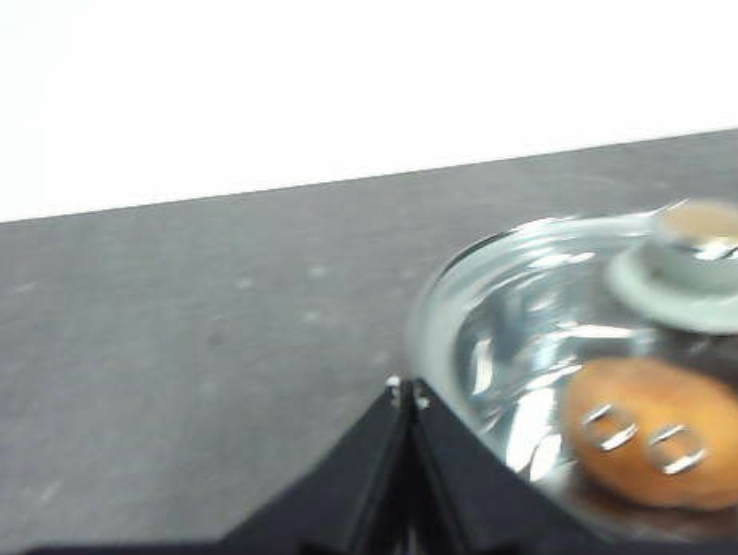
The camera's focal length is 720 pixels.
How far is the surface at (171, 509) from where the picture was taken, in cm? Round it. 43 cm
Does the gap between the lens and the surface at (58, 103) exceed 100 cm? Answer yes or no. no
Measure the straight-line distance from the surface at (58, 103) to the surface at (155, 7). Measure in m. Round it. 0.13 m
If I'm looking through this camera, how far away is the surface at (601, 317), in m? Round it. 0.39 m
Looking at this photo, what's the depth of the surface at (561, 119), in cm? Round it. 85 cm
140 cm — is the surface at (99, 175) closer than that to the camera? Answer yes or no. yes
